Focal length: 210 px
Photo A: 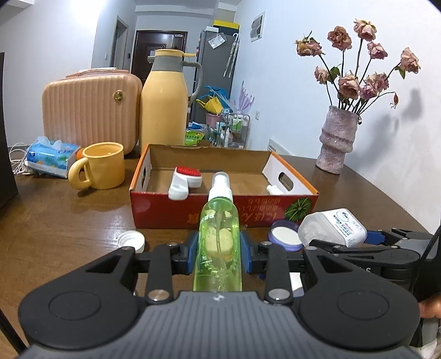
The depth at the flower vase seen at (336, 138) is 63 cm.
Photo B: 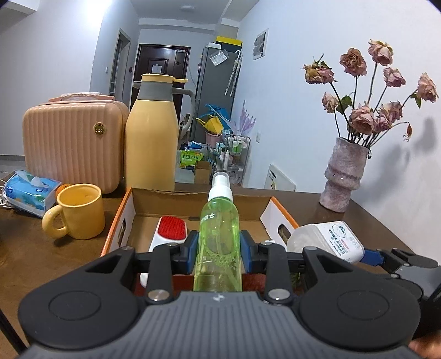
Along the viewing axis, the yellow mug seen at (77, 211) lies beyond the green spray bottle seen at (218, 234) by 16 cm.
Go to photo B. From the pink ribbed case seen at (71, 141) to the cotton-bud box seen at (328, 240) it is 54 cm.
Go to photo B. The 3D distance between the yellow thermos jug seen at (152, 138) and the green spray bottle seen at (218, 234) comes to 38 cm.
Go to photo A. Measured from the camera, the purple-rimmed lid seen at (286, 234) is 35 cm away.
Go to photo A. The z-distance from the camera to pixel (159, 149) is 48 cm.
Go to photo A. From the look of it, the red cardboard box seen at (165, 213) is 30 cm from the camera.
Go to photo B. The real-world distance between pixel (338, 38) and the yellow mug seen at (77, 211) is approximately 136 cm.
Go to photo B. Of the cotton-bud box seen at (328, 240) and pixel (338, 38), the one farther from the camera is pixel (338, 38).
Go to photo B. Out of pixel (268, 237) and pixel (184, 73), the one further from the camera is pixel (184, 73).
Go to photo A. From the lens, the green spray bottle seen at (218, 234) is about 14 cm away.
